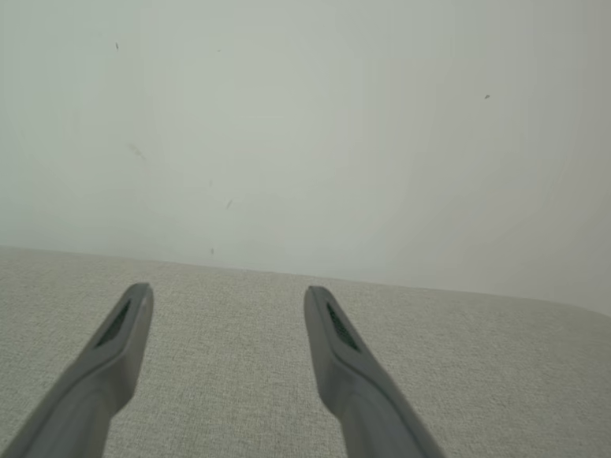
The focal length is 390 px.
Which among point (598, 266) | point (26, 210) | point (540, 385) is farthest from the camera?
point (598, 266)

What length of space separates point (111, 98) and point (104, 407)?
0.645 meters

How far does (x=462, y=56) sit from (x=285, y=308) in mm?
465

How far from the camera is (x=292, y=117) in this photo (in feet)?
2.032

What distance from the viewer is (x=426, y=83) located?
61.4 cm

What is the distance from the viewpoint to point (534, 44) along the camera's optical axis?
0.603 metres

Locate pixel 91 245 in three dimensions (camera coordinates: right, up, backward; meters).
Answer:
(-0.406, -0.028, -0.674)

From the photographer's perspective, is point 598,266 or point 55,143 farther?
point 598,266

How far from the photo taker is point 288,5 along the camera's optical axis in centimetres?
57.3

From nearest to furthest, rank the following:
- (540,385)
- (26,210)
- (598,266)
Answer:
(540,385) → (26,210) → (598,266)

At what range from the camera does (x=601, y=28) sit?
0.600 metres

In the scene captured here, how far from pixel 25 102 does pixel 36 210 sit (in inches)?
7.48

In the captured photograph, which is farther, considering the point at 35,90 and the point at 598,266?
the point at 598,266

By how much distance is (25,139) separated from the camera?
1.992 ft

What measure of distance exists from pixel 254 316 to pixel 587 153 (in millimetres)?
592

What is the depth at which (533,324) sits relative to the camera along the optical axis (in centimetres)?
39.5

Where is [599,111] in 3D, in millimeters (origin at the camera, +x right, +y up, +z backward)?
(414, 165, -635)

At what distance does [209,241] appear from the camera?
26.82 inches

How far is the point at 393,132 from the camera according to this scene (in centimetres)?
63.3

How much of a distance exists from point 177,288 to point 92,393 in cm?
30.4

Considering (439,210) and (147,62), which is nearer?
(147,62)

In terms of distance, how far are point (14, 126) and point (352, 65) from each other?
565 millimetres

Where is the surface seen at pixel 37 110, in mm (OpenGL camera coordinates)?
(-448, 203, -594)
